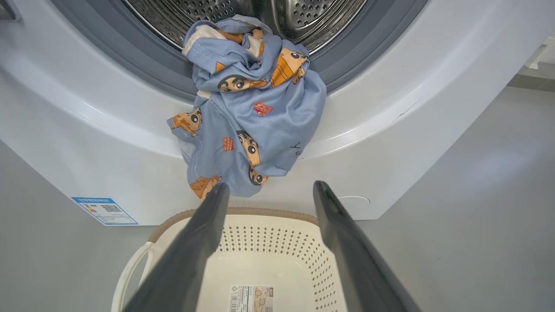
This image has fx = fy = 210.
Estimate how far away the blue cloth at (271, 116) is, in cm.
21.2
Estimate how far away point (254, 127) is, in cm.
19.8
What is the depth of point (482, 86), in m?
0.223
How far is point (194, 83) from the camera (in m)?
0.219
